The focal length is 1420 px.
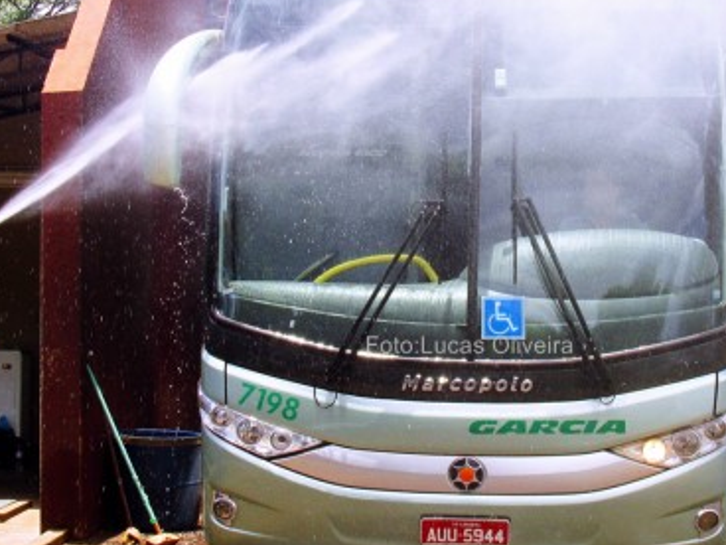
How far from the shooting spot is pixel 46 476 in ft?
27.8

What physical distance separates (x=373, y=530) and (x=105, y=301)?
3208mm

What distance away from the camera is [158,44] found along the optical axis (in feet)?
33.3

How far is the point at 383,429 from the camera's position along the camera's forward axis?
633 centimetres

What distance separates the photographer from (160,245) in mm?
10278

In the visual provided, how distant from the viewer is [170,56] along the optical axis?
692 centimetres

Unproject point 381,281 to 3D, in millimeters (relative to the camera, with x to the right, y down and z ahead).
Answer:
(84, 39, 6374)

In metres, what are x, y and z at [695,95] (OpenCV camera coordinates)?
(1.60, -0.85, 6.75)

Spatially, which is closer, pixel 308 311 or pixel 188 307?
pixel 308 311

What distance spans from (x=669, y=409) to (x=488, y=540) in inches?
39.0

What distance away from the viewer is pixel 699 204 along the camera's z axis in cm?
664

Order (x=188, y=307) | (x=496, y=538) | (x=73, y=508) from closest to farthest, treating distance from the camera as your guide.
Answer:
(x=496, y=538)
(x=73, y=508)
(x=188, y=307)

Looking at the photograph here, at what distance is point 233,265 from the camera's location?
680cm

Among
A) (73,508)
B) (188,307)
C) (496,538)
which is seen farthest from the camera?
(188,307)

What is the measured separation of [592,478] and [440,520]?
0.69 m

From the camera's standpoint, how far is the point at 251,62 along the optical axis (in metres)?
6.97

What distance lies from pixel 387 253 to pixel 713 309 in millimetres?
1533

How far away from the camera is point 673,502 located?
6344 mm

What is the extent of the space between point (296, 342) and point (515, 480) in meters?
1.16

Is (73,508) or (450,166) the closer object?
(450,166)

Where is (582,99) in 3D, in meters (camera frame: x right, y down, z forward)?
(1.04, -0.82, 6.68)

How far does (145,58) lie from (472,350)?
4.36 metres

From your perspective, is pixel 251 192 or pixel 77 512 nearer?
pixel 251 192
